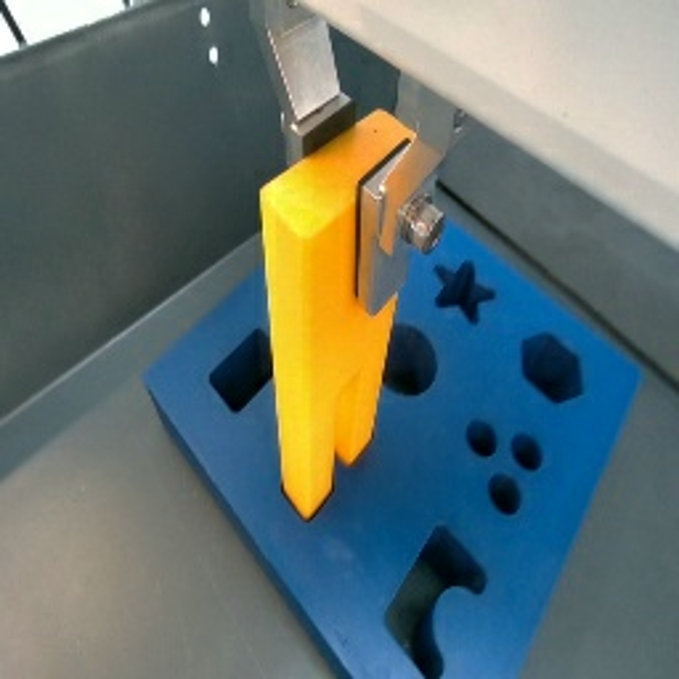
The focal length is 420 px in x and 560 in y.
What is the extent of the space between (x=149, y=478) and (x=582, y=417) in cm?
27.6

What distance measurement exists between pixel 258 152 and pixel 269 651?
11.06 inches

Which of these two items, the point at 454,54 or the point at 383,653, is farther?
the point at 383,653

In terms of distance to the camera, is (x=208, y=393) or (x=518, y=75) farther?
(x=208, y=393)

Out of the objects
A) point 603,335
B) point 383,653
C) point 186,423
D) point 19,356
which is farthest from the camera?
point 603,335

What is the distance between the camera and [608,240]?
1.130 ft

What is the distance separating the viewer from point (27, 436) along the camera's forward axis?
279 millimetres

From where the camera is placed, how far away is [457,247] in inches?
12.35

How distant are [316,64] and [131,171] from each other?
0.219m

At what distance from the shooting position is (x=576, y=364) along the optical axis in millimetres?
274

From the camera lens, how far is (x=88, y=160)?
0.266m

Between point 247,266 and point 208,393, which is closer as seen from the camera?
point 208,393

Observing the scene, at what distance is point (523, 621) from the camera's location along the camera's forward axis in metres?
0.199

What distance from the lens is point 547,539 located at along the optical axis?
0.217 meters

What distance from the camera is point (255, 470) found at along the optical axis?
22.5 centimetres

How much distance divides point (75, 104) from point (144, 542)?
0.676 feet

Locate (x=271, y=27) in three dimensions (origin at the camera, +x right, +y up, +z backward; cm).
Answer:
(-1.5, 6.1, -10.6)

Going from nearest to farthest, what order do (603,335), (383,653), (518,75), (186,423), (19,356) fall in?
(518,75) < (383,653) < (186,423) < (19,356) < (603,335)

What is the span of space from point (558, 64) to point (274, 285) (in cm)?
8.7

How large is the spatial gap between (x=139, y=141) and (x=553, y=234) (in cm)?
34.2

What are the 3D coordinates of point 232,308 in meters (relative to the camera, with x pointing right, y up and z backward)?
(-0.066, 0.015, -0.275)

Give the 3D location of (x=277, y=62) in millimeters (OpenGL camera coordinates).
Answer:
(-15, 56, -111)

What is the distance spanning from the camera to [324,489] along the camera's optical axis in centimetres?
21.6
